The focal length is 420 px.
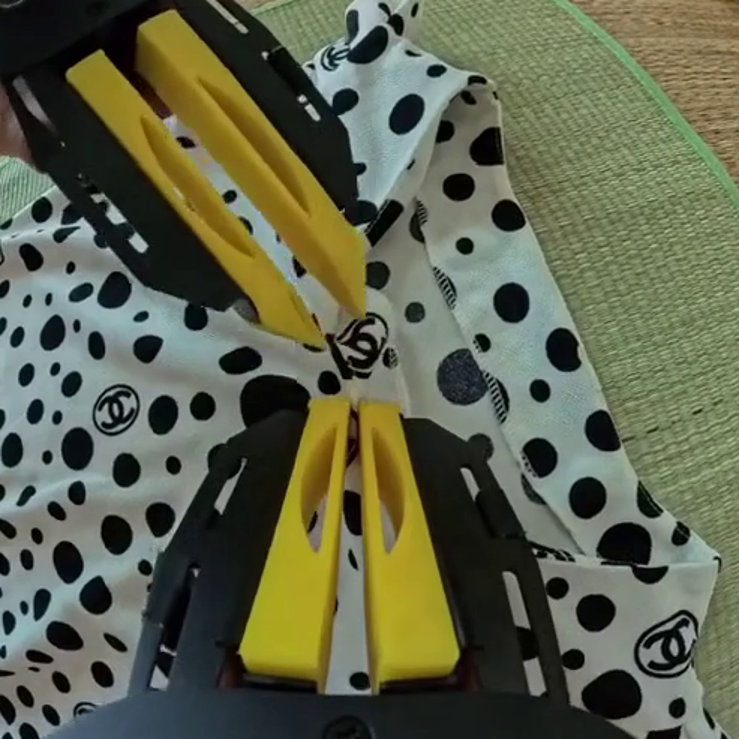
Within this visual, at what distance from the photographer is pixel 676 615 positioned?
0.485 ft

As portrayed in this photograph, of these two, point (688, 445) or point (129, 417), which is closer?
point (688, 445)

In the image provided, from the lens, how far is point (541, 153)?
0.235 metres

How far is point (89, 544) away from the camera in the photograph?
0.222m

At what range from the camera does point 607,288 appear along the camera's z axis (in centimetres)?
21.0

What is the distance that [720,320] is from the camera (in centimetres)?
19.3

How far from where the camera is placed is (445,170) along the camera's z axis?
9.40 inches

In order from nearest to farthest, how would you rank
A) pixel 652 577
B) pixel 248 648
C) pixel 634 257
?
pixel 248 648
pixel 652 577
pixel 634 257

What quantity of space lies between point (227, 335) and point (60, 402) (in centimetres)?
14.3

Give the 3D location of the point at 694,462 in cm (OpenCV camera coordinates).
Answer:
(17.0, 4.3, 17.9)

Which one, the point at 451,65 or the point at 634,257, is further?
the point at 451,65

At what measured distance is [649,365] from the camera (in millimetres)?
196

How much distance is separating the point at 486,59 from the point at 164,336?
298 millimetres

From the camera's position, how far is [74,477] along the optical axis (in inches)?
9.13

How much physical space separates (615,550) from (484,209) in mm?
190

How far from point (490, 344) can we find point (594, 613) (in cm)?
14.2

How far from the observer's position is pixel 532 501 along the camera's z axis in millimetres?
188

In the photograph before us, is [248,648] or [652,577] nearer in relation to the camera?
[248,648]

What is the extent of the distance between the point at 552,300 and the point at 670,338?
72 millimetres

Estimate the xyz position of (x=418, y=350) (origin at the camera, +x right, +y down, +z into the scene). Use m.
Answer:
(0.025, -0.010, 0.217)

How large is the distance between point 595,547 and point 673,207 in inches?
7.99

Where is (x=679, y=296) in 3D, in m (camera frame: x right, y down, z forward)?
(0.174, -0.045, 0.201)

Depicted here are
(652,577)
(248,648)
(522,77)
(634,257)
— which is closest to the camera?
(248,648)
